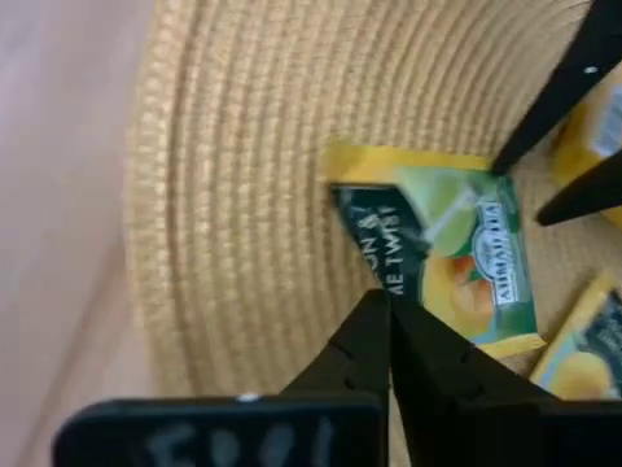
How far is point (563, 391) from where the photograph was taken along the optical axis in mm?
140

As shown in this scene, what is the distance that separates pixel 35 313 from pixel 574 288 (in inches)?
6.48

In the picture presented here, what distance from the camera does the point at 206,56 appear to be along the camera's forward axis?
10.4 cm

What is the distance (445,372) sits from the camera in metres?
0.065

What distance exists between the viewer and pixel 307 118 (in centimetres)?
11.2

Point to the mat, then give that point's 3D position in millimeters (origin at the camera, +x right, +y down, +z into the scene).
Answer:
(235, 195), at (-18, -9, 107)

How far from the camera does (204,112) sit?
0.105 m

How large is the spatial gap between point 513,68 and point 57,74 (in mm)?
130

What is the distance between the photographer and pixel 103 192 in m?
0.098

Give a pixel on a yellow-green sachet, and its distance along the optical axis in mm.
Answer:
(447,253), 120 mm

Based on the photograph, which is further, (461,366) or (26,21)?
(26,21)

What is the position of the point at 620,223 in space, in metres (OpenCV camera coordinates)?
(0.120, -0.004, 0.151)

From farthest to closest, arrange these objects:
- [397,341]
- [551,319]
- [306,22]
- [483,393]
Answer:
[551,319] → [306,22] → [397,341] → [483,393]

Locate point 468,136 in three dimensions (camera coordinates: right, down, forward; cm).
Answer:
(5.0, -3.1, 12.9)

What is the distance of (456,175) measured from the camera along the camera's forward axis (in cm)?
12.4

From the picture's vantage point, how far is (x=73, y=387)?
9.7 centimetres

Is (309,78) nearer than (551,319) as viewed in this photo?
Yes
